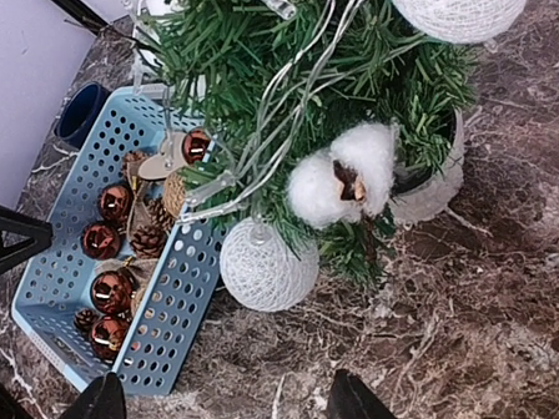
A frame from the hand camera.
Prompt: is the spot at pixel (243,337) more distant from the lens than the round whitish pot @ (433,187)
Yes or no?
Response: Yes.

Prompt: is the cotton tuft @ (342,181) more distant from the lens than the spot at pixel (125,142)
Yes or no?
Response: No.

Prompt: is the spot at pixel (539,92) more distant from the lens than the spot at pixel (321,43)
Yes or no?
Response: Yes.

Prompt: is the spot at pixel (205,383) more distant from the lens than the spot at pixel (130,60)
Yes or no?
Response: No.

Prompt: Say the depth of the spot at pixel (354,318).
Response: 12.3 inches.

